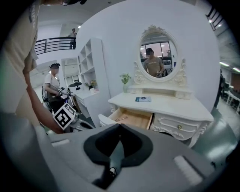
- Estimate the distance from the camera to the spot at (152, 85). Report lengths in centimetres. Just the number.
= 65.4
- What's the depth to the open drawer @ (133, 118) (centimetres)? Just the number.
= 52.3
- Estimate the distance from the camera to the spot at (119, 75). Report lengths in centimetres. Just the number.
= 100.2
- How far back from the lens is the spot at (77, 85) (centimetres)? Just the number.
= 187.5
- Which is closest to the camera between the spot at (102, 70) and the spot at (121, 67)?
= spot at (121, 67)
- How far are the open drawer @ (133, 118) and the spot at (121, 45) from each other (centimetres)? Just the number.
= 104.8
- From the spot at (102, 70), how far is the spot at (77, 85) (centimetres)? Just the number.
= 147.3
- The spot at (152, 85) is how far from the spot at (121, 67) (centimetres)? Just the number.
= 57.5
